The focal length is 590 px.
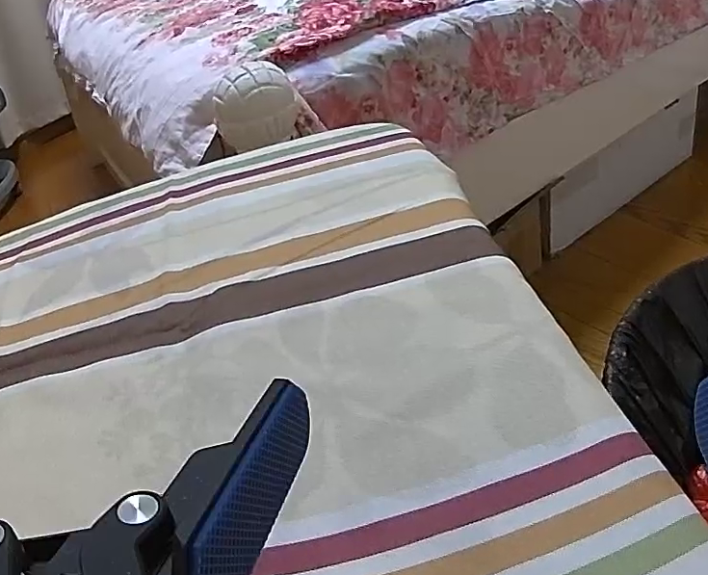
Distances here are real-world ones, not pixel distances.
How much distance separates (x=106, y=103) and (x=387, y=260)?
0.82m

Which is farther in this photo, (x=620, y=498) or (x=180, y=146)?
(x=180, y=146)

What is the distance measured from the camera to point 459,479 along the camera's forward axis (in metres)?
0.20

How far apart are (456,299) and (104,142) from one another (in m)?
1.81

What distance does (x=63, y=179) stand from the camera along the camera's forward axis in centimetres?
214.4

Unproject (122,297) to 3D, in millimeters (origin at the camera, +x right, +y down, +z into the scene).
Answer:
(-133, 8, 320)

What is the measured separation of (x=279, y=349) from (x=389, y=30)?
574mm

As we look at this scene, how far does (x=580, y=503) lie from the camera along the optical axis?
6.97 inches

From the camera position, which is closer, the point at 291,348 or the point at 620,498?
the point at 620,498

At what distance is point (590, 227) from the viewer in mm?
1256

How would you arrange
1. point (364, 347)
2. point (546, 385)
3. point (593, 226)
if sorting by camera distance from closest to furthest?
point (546, 385) < point (364, 347) < point (593, 226)

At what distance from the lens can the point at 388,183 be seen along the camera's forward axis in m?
0.36

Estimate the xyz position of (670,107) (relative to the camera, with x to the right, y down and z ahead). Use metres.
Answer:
(0.757, -0.438, 1.235)

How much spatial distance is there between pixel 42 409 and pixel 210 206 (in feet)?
0.57

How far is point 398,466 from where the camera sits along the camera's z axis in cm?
20.5

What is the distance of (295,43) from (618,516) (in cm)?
64.2

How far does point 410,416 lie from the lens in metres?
0.22

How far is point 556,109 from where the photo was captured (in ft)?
3.04

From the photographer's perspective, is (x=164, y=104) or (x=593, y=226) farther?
(x=593, y=226)

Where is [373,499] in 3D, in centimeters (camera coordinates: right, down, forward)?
(0.4, 7.3, 19.6)

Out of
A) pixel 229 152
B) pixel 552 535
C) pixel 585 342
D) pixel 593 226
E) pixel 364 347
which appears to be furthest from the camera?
pixel 593 226

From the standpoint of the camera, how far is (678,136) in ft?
4.33

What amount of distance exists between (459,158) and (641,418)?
2.035 feet
